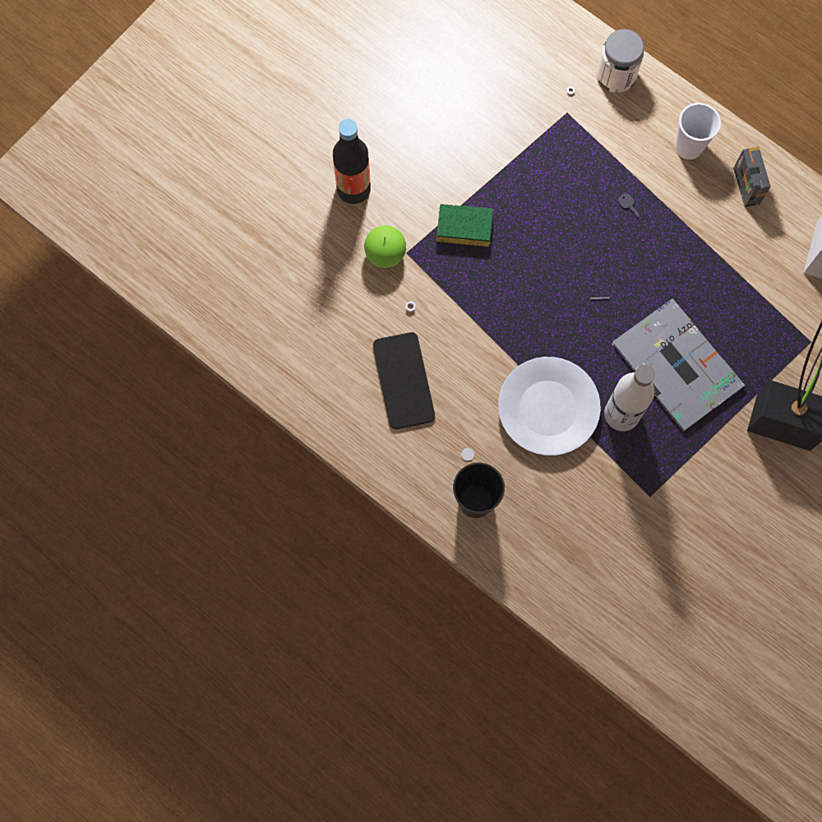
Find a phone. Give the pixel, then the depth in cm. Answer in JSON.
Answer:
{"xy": [404, 380], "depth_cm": 227.9}

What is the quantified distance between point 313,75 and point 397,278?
416 millimetres

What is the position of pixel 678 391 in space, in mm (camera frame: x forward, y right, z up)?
(2270, 447, 32)

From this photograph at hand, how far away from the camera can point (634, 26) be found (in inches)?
123.73

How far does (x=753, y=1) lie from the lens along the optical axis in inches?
124.43

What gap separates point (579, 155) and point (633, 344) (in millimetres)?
362

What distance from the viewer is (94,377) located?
2.920 metres

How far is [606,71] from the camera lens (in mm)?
2372

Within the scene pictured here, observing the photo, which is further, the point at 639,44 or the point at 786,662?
the point at 639,44

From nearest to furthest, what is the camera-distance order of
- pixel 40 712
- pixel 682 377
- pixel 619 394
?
pixel 619 394, pixel 682 377, pixel 40 712

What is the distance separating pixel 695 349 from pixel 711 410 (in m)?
0.106

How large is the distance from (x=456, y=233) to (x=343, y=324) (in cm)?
25.0

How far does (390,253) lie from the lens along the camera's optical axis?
228.5cm

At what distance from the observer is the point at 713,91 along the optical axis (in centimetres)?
309.9

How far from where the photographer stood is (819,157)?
305.7 cm

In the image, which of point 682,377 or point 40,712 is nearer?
point 682,377

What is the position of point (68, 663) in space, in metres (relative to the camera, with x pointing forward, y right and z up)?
(2.762, -0.696, -0.514)

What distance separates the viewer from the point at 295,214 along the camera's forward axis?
2366 millimetres
